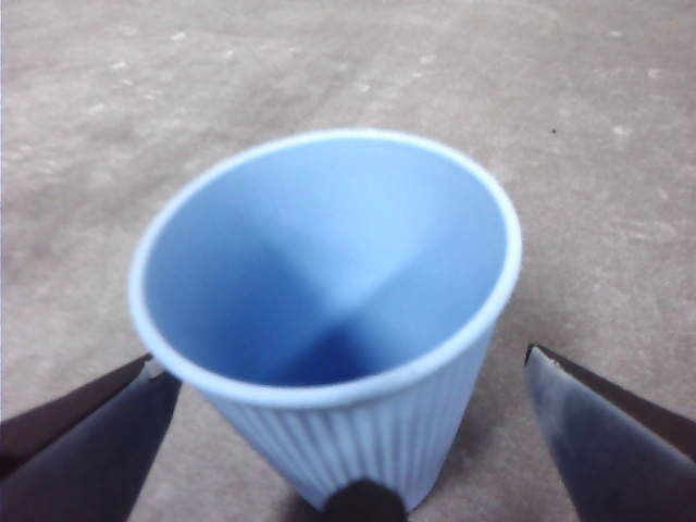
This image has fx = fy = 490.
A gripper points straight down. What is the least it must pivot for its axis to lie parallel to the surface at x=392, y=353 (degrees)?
11 degrees
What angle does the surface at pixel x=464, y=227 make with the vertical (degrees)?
12 degrees
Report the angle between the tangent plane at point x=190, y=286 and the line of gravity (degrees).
12 degrees
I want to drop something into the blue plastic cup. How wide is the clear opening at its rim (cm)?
8 cm
